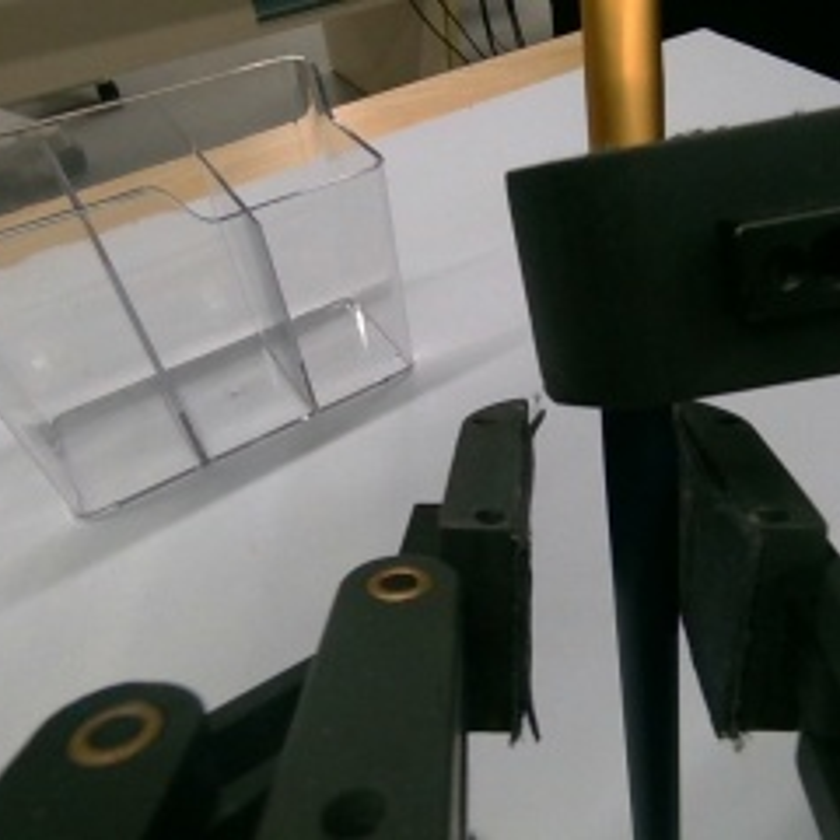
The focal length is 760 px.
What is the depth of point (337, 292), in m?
0.248
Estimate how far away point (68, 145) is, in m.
0.228
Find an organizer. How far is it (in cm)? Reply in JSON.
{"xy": [138, 253], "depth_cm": 20.2}
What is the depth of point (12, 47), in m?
1.137
